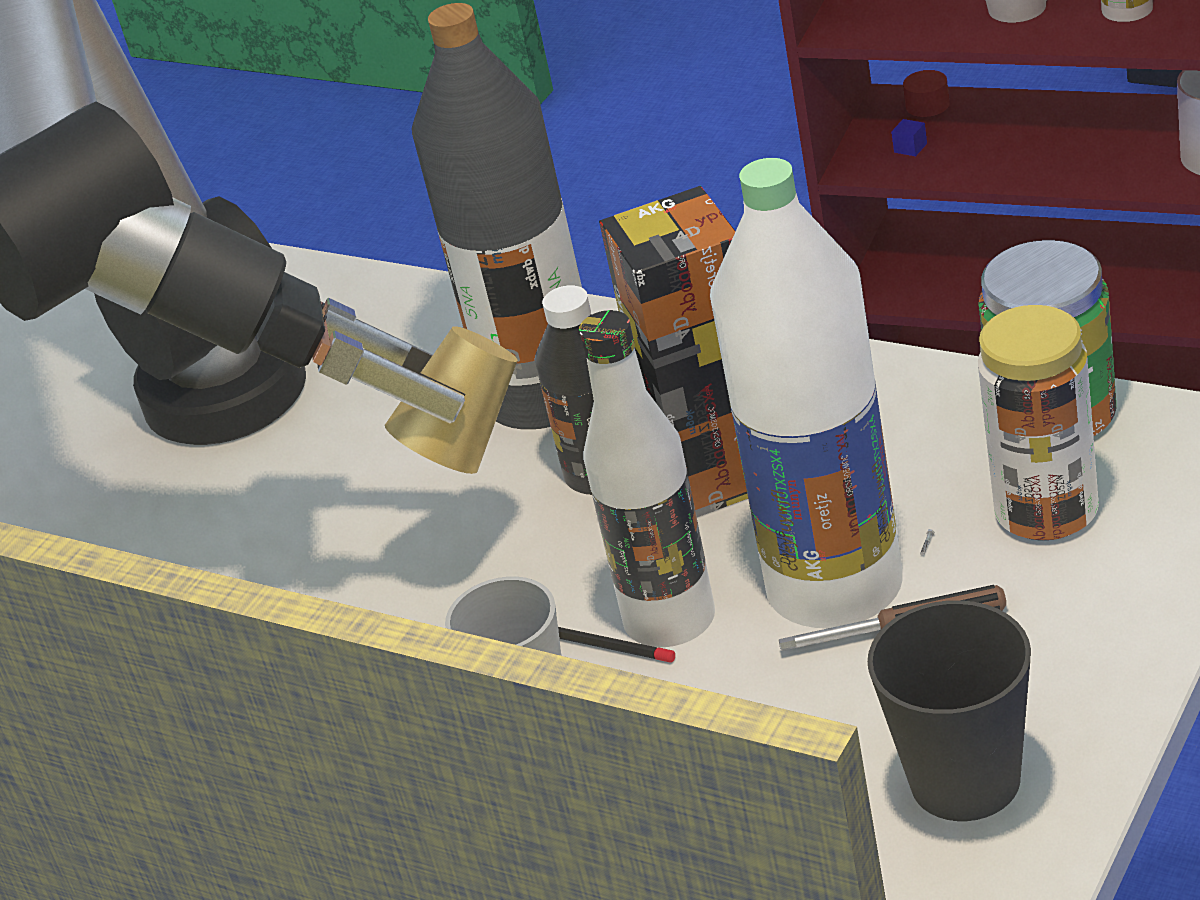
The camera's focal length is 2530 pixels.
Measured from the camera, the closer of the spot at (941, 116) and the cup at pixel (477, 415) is the cup at pixel (477, 415).
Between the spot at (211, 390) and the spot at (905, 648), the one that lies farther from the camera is the spot at (211, 390).
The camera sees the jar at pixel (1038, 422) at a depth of 155 centimetres.
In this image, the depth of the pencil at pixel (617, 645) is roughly 160 centimetres.
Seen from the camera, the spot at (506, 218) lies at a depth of 169 centimetres.
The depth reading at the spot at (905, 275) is 297 centimetres.
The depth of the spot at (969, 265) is 296 centimetres.
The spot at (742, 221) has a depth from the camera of 145 centimetres.
